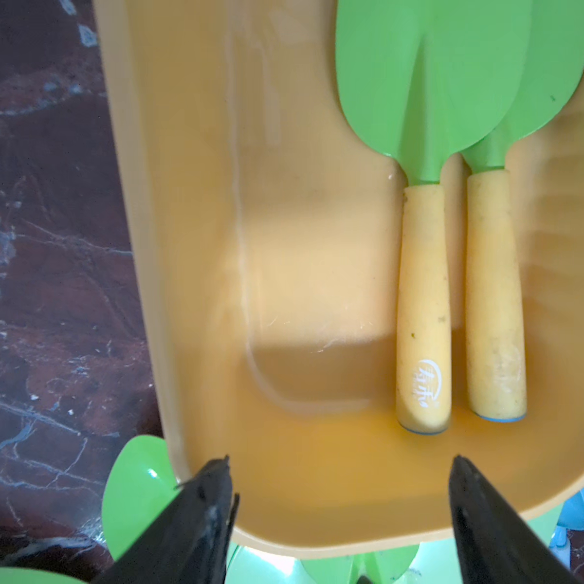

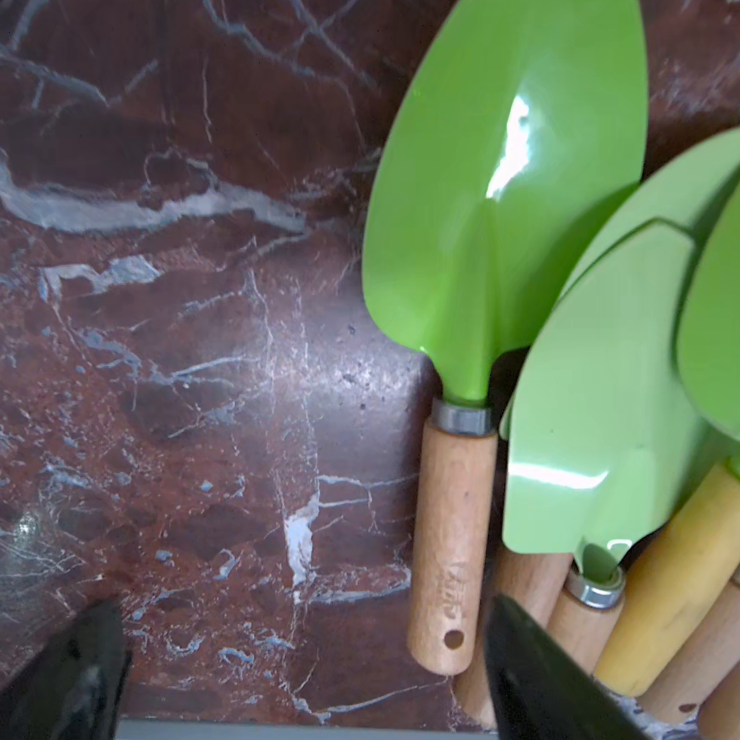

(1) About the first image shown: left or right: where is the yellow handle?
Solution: Right
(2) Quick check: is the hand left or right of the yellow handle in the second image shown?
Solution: Left
